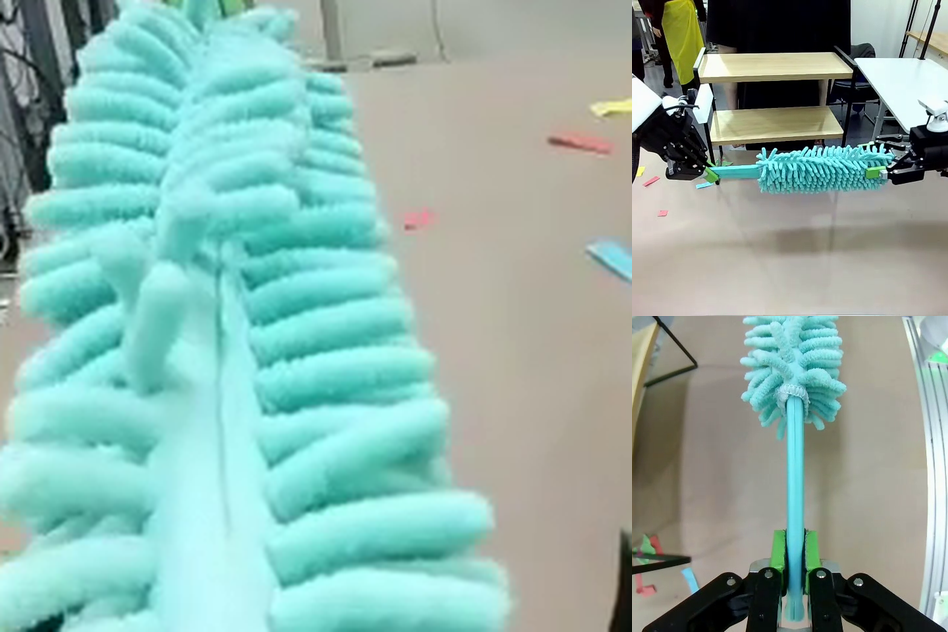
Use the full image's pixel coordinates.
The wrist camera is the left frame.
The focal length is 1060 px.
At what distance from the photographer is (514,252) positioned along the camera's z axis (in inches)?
25.71

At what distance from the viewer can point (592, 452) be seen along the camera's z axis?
49.5 centimetres

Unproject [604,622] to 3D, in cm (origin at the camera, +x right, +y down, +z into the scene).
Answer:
(11.9, 12.7, 41.1)

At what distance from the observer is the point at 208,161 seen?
0.671ft

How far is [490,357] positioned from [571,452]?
0.289 feet

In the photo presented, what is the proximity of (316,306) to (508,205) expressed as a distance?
0.55 metres

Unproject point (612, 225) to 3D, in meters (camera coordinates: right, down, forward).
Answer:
(0.194, -0.058, 0.665)

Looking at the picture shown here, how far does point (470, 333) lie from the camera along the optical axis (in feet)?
1.92

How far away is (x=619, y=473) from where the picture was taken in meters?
0.48

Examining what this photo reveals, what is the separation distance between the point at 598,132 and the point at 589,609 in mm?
455

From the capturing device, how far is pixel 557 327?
22.86 inches

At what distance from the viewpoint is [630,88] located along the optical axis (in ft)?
2.75

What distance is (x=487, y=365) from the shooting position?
56.2 cm

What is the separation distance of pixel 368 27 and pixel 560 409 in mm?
3257

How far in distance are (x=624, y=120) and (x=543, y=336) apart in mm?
289

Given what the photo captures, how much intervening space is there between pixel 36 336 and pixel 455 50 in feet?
9.72

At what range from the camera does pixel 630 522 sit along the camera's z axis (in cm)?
45.5

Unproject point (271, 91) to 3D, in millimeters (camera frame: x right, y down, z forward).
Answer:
(-10, -49, 226)
